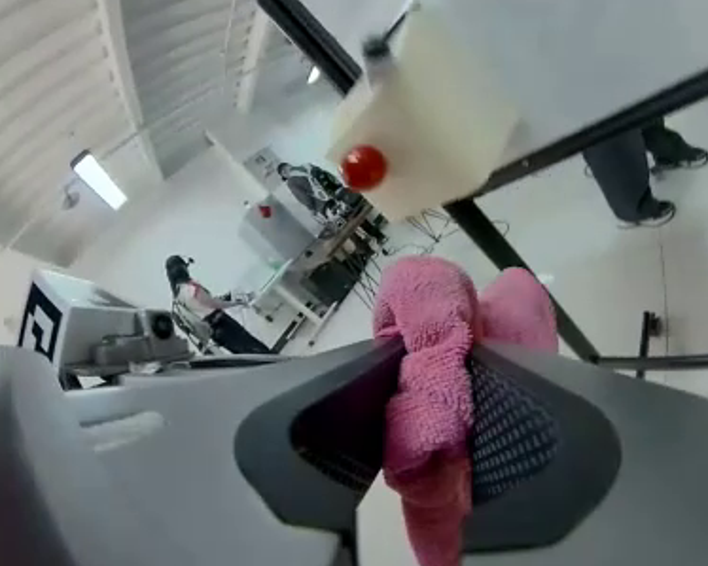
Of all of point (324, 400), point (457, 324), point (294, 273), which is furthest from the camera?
point (294, 273)

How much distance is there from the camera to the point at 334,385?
0.081 meters

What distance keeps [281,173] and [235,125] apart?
2.953 ft

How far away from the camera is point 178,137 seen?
3.151 meters

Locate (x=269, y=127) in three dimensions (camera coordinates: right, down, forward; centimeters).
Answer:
(-125.2, -201.7, 362.3)

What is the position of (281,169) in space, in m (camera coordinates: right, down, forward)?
(-1.012, -1.431, 3.665)

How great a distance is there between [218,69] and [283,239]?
78.06 inches

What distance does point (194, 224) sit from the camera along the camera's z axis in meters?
3.482

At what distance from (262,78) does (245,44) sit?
0.673m

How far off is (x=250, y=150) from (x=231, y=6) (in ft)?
6.158

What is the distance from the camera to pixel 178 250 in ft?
11.224

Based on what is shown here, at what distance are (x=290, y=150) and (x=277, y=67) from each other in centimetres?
110.6

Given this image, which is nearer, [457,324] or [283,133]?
[457,324]

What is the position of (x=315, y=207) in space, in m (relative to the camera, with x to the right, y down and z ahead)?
(-0.531, -0.963, 3.760)

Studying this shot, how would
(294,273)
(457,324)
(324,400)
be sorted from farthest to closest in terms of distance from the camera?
1. (294,273)
2. (457,324)
3. (324,400)

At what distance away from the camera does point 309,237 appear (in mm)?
3479

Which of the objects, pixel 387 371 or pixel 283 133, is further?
pixel 283 133

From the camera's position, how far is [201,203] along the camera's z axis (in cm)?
350.9

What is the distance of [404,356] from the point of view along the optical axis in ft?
0.334

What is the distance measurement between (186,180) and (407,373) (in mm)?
4185

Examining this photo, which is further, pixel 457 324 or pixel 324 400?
pixel 457 324

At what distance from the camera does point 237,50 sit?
2.405 m

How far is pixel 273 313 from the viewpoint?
3.331 metres
